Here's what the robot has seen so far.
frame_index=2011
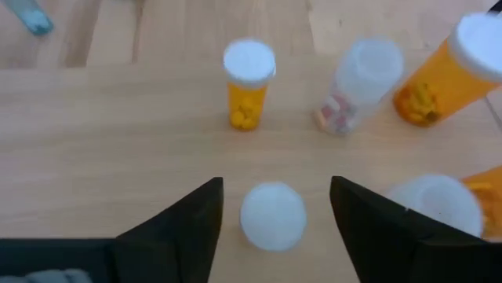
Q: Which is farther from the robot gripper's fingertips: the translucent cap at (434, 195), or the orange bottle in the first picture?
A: orange bottle
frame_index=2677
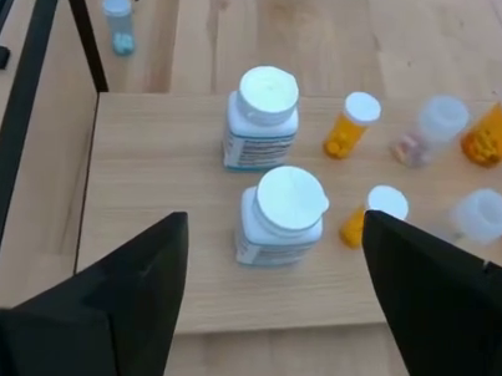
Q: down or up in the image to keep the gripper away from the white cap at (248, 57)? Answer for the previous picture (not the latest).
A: down
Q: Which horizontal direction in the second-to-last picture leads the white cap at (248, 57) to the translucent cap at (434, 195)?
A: right
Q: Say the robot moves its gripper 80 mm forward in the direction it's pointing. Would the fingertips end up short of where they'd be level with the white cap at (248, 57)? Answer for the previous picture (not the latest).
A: no
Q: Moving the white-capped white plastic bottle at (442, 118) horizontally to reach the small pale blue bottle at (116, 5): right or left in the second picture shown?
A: left
